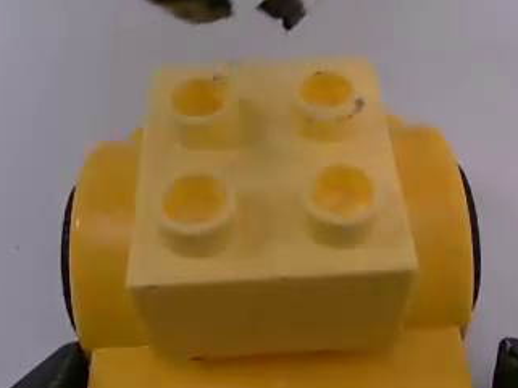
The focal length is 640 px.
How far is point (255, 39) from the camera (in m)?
0.156
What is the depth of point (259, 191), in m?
0.077
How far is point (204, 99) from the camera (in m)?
0.086
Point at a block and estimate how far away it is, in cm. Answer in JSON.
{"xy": [270, 244], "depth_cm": 7.2}
